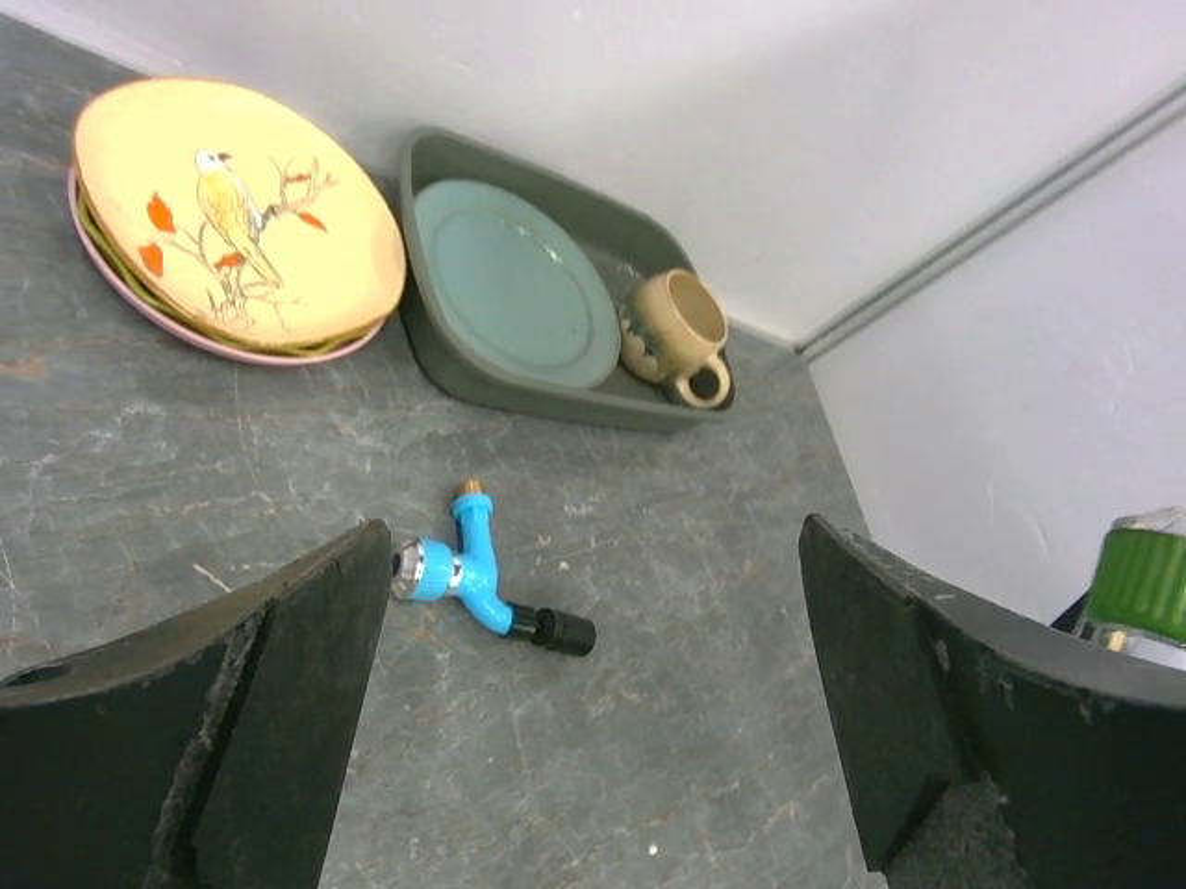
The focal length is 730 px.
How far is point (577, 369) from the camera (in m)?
0.633
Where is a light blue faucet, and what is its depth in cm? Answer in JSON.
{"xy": [430, 573], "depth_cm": 43.6}
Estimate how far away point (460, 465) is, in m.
0.536
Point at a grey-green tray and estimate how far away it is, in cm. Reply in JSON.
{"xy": [627, 245], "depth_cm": 78.9}
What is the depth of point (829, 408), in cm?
102.1
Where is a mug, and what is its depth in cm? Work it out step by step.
Location: (673, 323)
Endpoints: (624, 343), (727, 336)
Size in pixels = sqrt((727 - 624)**2 + (343 - 336)**2) = 103 px
True size ~ 10.1 cm
Depth = focal length * true size / size in pixels = 730 * 10.1 / 103 = 71.6 cm
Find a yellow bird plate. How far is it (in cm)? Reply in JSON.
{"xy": [241, 213], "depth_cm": 47.3}
